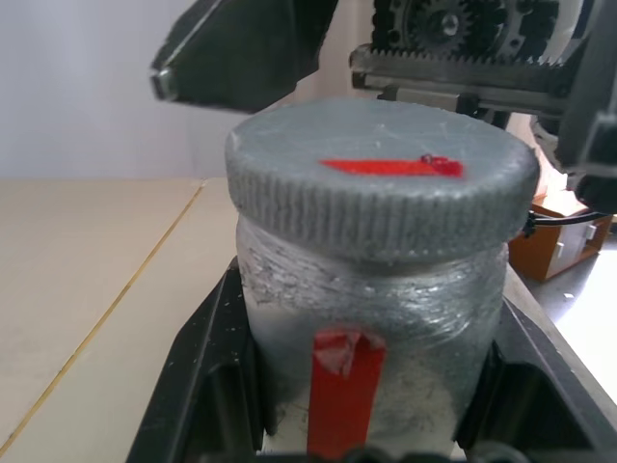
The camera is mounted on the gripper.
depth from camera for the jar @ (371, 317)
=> about 5.3cm
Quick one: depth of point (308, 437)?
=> about 6.4cm
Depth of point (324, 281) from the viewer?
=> about 5.3cm
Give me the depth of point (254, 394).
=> about 6.4cm
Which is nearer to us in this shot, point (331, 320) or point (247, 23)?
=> point (331, 320)
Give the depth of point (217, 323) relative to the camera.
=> about 6.4cm
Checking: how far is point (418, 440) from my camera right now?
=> about 6.4cm
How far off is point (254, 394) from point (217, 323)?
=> about 1.4cm
